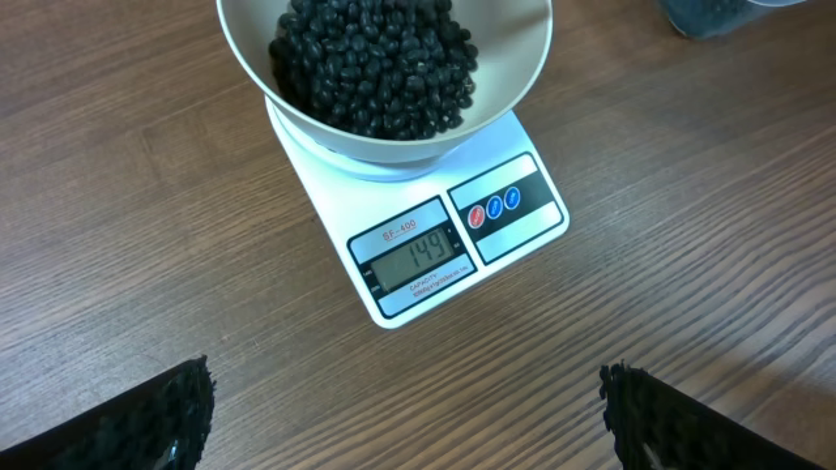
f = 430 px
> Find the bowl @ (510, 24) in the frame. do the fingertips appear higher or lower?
lower
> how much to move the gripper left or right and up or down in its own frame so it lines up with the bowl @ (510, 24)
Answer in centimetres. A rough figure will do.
right 5 centimetres; up 8 centimetres
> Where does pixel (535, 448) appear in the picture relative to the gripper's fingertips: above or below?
below
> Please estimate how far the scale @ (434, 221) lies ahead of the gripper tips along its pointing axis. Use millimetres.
around 179 millimetres
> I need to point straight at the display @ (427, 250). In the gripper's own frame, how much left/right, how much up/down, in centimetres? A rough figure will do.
right 1 centimetre and down 6 centimetres
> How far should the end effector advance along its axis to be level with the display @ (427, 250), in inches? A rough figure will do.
around 7 inches
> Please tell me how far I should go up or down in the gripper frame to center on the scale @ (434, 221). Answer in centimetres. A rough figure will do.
down 4 centimetres
